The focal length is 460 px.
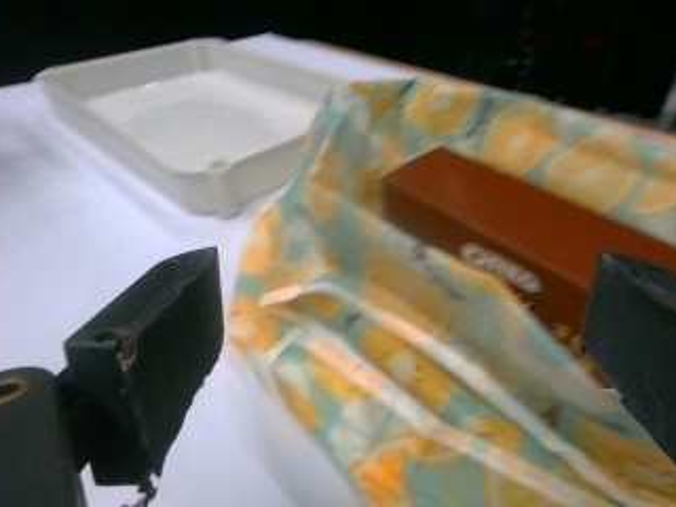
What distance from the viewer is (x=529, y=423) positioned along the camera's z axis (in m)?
0.17

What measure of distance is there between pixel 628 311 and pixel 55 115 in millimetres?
541

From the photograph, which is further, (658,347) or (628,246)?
(628,246)

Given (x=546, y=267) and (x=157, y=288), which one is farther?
(x=546, y=267)

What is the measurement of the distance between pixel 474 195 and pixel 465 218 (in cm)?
2.0

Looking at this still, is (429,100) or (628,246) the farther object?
(429,100)

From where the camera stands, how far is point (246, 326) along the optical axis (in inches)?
8.83

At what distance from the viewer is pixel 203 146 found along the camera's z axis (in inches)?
16.13

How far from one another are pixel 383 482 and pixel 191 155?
0.32 metres

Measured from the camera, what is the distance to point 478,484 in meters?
0.15

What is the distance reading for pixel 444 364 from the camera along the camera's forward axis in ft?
0.61

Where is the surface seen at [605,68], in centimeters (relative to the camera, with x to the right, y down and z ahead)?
(109.1, -75.5, 181.8)

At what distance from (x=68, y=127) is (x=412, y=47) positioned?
4.875ft

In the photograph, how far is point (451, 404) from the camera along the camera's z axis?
178 mm

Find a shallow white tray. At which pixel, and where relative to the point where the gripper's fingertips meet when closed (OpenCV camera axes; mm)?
(214, 176), offset (-92, -55, 183)

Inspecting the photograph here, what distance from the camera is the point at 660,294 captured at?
0.07 meters

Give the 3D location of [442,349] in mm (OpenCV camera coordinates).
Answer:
(44, 40, 191)

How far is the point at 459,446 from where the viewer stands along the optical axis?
16.3 cm

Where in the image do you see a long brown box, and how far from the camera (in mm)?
[543, 248], 191 mm
